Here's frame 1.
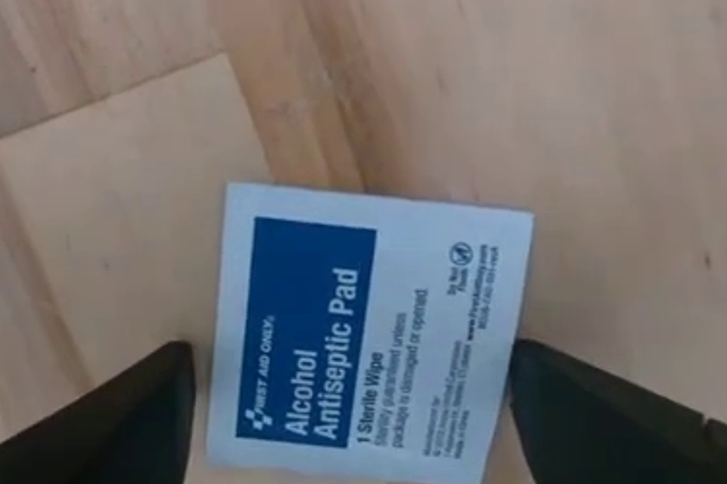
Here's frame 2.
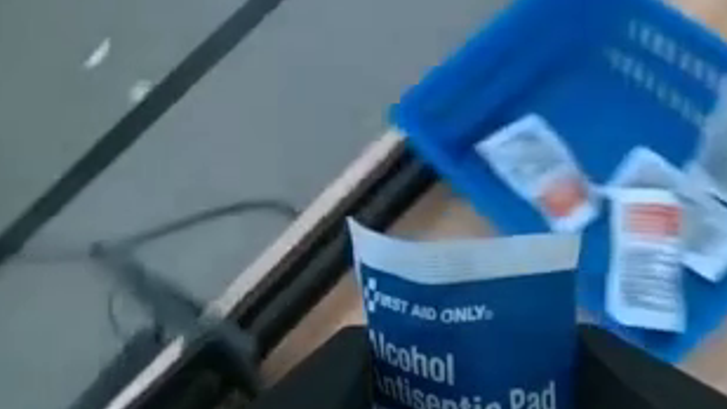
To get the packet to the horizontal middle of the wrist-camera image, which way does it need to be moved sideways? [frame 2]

left

